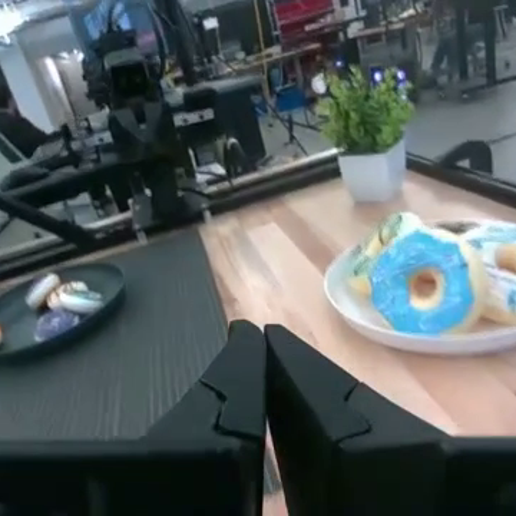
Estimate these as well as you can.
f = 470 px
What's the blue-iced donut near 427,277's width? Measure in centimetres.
7.7
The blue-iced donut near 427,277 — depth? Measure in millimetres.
332
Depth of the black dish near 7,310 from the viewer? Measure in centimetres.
57.7
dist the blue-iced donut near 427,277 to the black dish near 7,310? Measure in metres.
0.478
